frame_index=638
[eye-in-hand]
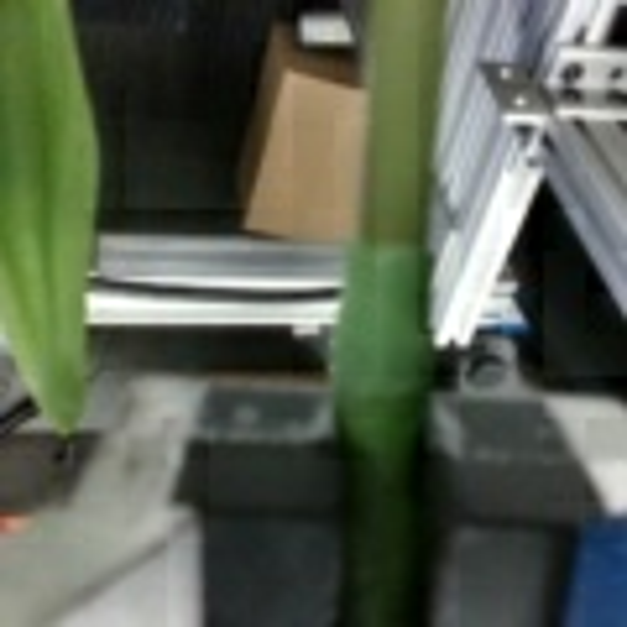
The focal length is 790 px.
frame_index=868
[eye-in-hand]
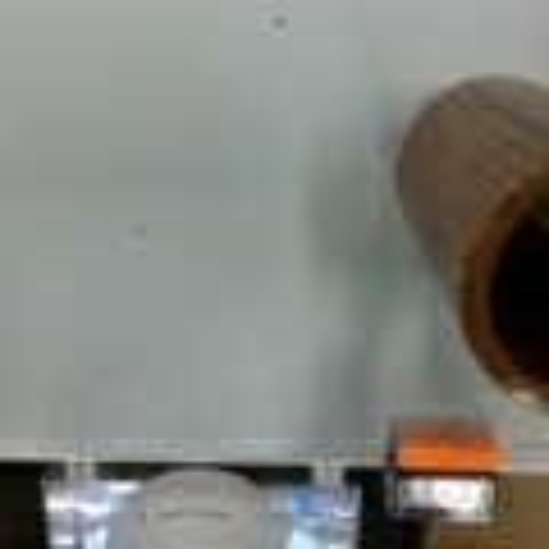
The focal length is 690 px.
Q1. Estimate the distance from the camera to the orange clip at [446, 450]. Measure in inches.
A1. 15.5 inches.

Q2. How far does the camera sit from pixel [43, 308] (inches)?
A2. 14.8 inches.

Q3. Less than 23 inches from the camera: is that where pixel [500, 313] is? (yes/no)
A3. Yes.

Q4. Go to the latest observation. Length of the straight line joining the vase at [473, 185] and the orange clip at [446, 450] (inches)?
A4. 8.4 inches.

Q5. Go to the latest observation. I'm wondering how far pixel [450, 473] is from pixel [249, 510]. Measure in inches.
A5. 7.3 inches.

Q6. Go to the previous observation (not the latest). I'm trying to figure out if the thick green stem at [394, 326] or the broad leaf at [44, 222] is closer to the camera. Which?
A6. The thick green stem.

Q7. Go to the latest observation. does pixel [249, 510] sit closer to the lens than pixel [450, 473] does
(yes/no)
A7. No.

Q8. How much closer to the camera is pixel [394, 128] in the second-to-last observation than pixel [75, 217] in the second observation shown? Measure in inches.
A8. 11.5 inches.

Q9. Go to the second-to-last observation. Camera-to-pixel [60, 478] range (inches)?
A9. 78.1 inches.

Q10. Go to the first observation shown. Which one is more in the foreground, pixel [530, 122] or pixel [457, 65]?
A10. Pixel [530, 122].

